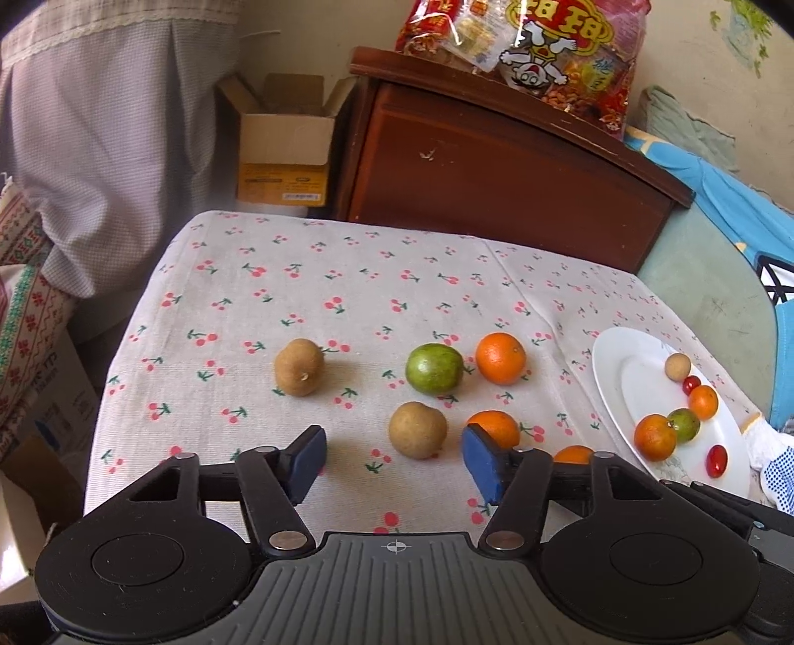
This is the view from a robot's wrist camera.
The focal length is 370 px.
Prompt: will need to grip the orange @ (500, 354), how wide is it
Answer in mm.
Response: 34

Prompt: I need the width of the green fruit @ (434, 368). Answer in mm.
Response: 31

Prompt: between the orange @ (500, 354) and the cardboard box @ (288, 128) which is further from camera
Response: cardboard box

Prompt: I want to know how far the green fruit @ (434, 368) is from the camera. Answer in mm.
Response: 195

